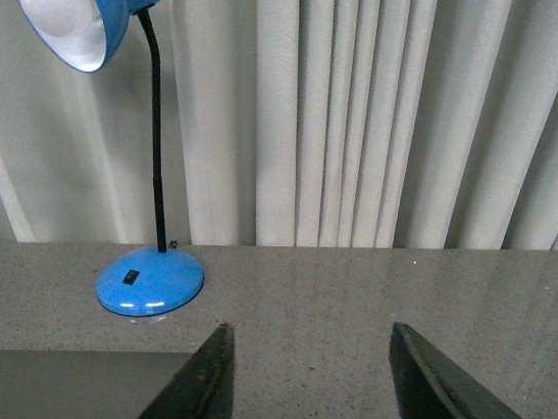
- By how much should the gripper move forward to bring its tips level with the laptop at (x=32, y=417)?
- I'd say 15.5 cm.
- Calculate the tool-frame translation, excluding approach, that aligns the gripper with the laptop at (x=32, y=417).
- You'd move 22.1 cm left and 24.2 cm down.
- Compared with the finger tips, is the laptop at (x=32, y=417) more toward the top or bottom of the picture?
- The laptop at (x=32, y=417) is closer to the bottom edge than the finger tips.
